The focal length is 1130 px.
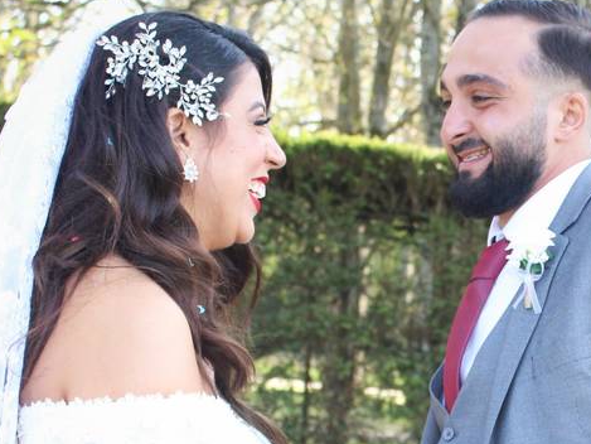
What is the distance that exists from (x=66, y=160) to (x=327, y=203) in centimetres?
524

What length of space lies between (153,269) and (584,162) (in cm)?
116

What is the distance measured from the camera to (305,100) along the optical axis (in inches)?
1330

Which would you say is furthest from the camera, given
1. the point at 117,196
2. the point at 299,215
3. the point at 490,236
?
the point at 299,215

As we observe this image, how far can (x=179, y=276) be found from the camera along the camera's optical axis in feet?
8.13

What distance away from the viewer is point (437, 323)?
7.79m

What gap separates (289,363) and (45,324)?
221 inches

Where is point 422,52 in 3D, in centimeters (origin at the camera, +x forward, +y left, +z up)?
(1481, -166, 221)

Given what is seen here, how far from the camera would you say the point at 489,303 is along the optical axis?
9.15 feet

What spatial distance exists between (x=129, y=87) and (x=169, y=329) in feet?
2.08

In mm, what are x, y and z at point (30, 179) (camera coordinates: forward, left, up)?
(2607, 592, 93)

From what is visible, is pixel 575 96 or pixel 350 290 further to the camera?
pixel 350 290

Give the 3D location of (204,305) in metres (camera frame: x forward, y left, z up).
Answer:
(2.63, 0.21, -0.19)

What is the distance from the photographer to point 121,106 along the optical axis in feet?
8.70

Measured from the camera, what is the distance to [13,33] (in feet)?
37.1

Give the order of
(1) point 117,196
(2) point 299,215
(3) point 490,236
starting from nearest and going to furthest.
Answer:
(1) point 117,196 < (3) point 490,236 < (2) point 299,215

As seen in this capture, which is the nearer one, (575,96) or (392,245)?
(575,96)

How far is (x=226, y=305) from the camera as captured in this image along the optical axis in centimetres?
323

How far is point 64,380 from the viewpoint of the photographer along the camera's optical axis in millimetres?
2349

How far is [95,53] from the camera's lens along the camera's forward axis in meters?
2.75

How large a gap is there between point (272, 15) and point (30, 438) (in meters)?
20.7

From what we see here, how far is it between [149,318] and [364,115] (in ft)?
54.0

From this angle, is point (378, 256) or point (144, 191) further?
point (378, 256)
